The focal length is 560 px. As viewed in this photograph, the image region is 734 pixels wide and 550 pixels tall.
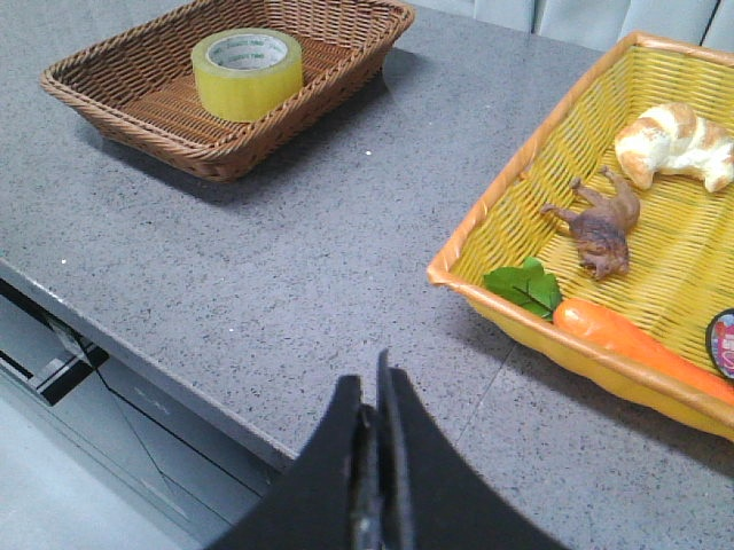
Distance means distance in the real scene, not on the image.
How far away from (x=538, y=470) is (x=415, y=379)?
92 millimetres

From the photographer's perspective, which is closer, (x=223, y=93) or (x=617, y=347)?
(x=617, y=347)

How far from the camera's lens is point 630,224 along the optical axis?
0.452m

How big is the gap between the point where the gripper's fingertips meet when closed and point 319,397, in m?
0.263

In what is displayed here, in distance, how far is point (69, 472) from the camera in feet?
3.868

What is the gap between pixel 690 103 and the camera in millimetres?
545

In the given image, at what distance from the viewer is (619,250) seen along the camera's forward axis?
1.359ft

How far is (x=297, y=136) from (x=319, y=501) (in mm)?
539

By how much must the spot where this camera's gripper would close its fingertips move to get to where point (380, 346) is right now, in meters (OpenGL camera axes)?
(0.009, -0.028, -0.282)

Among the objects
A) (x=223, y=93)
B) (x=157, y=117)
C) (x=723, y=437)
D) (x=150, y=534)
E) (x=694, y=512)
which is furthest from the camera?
(x=150, y=534)

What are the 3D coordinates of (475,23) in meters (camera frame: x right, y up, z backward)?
(0.151, 0.322, -0.770)

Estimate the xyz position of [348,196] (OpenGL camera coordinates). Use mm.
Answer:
(-14, 59, -515)

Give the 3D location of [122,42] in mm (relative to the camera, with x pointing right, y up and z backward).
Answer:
(-252, 229, -596)

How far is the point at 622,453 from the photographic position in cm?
34.2

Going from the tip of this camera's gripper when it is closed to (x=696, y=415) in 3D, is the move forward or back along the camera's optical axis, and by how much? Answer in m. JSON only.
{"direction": "forward", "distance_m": 0.191}

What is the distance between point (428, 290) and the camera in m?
0.435

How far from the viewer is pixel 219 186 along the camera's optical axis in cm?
52.6

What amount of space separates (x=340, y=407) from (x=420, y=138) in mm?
511

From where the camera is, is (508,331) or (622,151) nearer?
(508,331)

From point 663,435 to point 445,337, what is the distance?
5.77 inches

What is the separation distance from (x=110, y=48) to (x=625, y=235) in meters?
0.528

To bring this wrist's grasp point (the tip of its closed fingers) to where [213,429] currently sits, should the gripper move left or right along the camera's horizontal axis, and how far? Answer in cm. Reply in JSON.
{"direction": "left", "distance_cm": 11.2}

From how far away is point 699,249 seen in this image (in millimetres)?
452

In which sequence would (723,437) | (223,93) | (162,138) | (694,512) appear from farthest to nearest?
(223,93)
(162,138)
(723,437)
(694,512)

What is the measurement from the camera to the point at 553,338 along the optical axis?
0.322 meters

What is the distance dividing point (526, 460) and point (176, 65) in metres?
0.554
